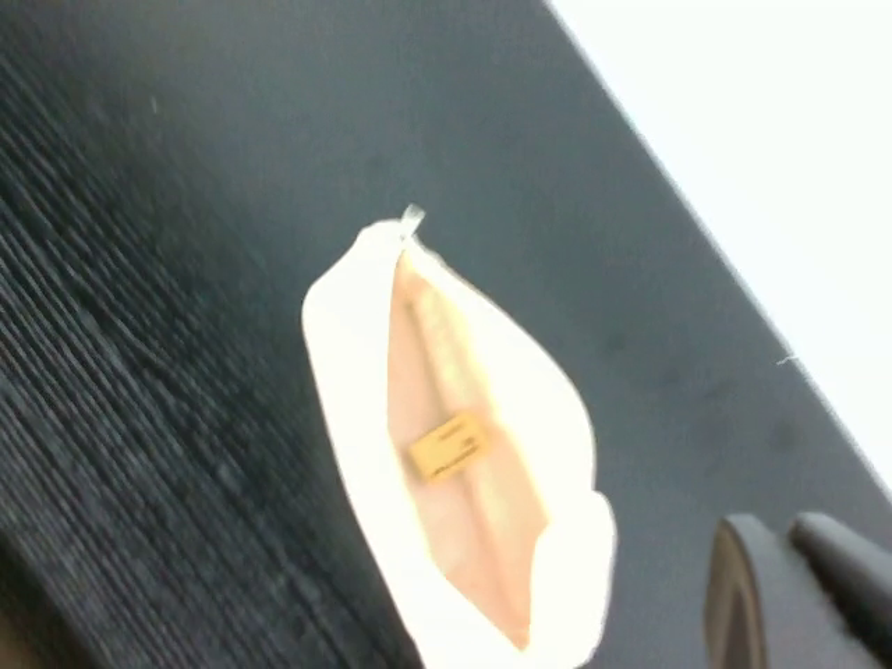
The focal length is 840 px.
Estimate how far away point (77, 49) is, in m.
0.38
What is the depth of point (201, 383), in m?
0.39
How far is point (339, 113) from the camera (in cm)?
41.0
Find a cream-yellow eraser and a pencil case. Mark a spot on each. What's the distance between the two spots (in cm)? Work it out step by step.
Cream-yellow eraser: pixel (449, 449), depth ≈ 40.1 cm
Pencil case: pixel (350, 404), depth ≈ 34.8 cm
Gap in the image plane ≈ 4.9 cm
Depth gap = 40.1 − 34.8 = 5.3 cm
Distance = √(gap in the image plane² + depth gap²) = √(4.9² + 5.3²) = 7.2 cm
